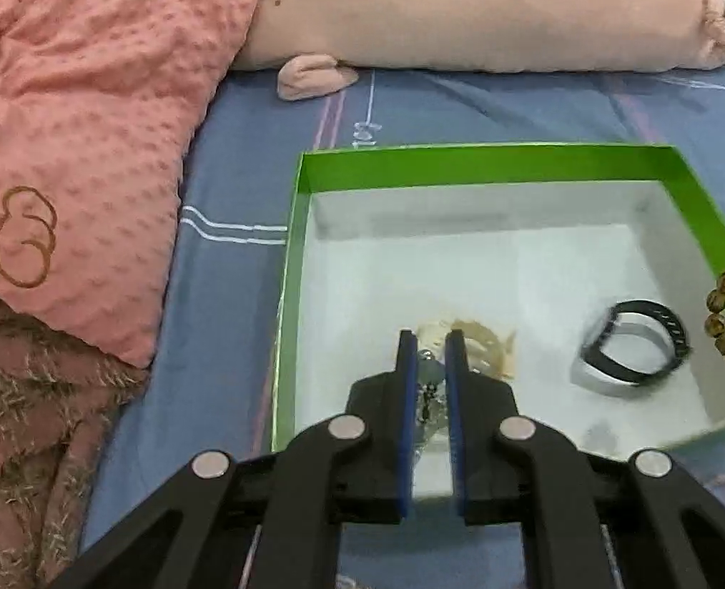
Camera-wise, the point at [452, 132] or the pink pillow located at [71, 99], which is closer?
the pink pillow located at [71, 99]
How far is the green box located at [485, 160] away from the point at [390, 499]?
24.8 cm
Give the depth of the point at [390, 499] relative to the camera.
6.8 cm
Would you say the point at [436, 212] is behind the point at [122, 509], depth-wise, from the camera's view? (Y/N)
Y
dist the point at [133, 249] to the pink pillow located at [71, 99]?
13.9 cm
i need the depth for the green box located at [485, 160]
27.0 cm
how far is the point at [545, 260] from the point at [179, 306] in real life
26.3 cm
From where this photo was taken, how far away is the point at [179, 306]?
29.3 cm
